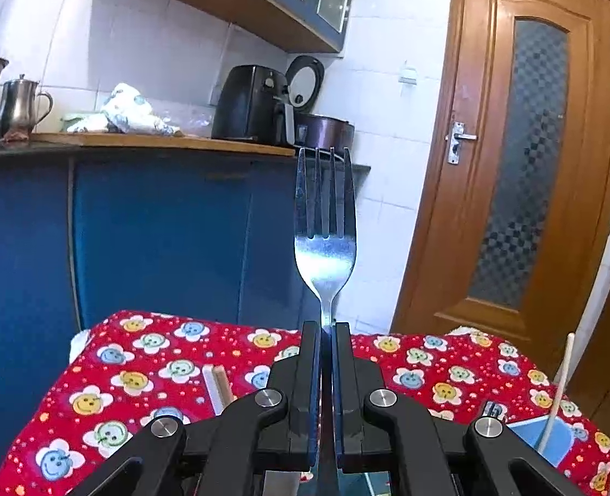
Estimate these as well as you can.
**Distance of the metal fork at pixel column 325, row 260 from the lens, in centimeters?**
Approx. 14.4cm.

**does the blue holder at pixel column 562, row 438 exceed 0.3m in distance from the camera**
No.

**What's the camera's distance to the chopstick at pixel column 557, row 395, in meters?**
Approx. 0.147m.

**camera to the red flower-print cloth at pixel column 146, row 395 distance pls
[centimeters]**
Approx. 26.0cm.

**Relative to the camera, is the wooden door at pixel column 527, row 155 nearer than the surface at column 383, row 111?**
Yes.

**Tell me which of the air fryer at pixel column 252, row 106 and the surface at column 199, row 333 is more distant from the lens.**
The air fryer at pixel column 252, row 106.

